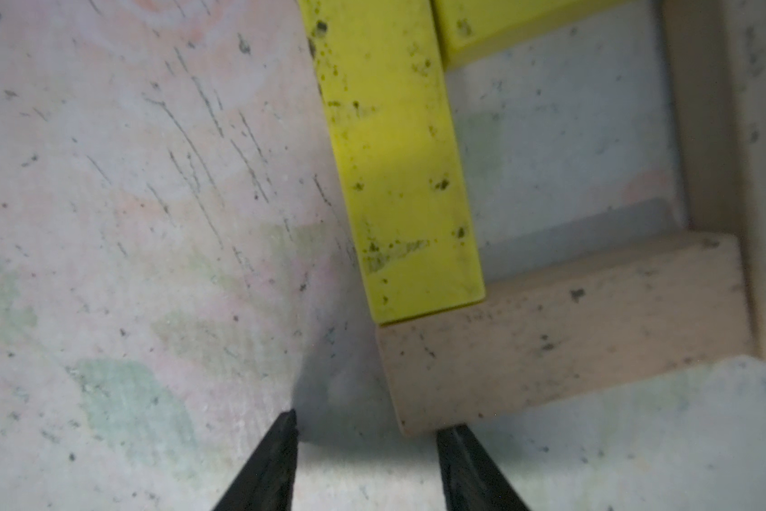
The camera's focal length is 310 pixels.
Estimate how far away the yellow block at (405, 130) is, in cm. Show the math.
Physical size ≈ 2.9 cm
Endpoints: (333, 146), (451, 121)
Size in the image = sqrt((451 - 333)^2 + (146 - 121)^2) = 121 px
Distance from the camera = focal length * physical size / size in the image = 310 * 2.9 / 121 = 7.4 cm
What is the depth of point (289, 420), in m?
0.088
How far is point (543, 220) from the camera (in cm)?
8.6
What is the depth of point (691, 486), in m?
0.094
